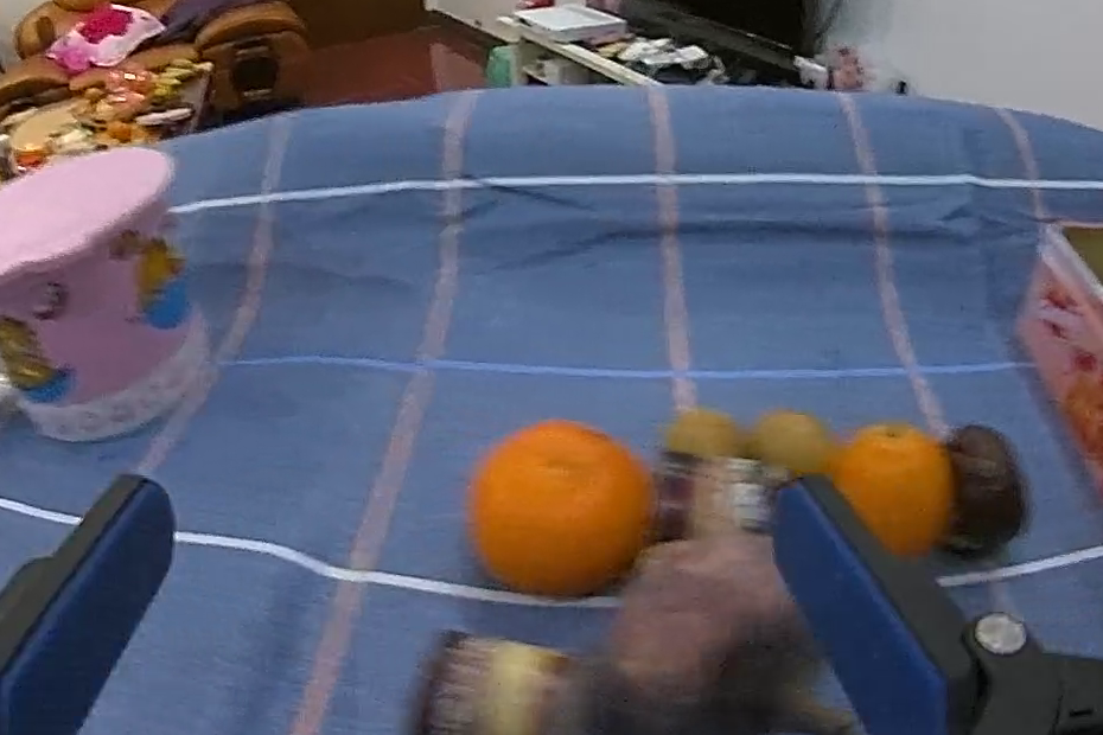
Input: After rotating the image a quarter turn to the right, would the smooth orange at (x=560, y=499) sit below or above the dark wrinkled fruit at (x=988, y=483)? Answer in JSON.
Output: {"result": "above"}
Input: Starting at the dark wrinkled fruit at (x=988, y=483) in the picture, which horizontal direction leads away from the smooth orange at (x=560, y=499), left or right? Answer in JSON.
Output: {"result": "right"}
